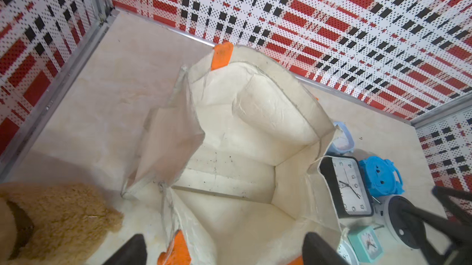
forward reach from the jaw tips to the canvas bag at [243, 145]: 0.32m
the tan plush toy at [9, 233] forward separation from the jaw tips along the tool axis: 0.07m
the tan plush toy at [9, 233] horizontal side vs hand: left
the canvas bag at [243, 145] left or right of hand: right
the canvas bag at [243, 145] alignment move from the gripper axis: right: 0.05m, down: 0.13m
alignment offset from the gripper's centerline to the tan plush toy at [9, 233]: left: 0.22m, down: 0.08m
